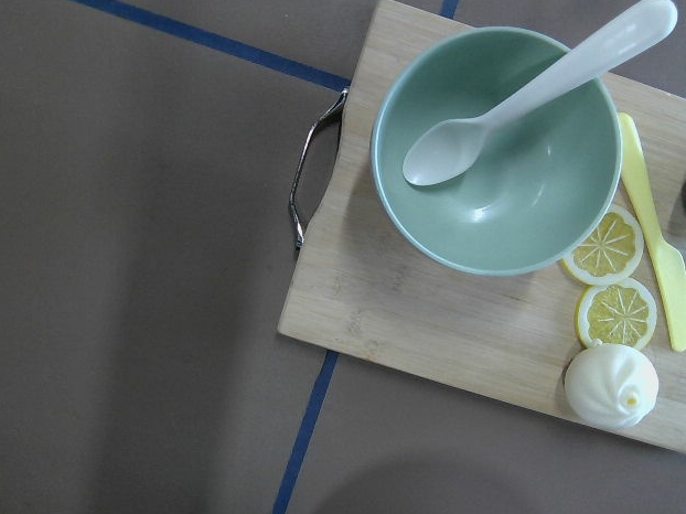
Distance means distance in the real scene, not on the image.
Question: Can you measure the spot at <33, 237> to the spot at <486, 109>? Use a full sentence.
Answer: A string stretched from the spot at <33, 237> to the spot at <486, 109> would measure 31.8 cm.

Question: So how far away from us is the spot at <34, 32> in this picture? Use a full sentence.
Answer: The z-distance from the camera to the spot at <34, 32> is 34.5 cm.

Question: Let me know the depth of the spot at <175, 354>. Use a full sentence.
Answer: The z-distance from the camera to the spot at <175, 354> is 36.2 cm.

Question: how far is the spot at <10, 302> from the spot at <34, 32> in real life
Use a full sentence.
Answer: The spot at <34, 32> and the spot at <10, 302> sit about 18.7 cm from each other.

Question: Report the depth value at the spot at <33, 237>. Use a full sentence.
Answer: The distance between the lens and the spot at <33, 237> is 35.4 cm.

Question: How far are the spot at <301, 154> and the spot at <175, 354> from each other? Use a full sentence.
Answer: Taking depth into account, the spot at <301, 154> and the spot at <175, 354> are 16.7 cm apart.

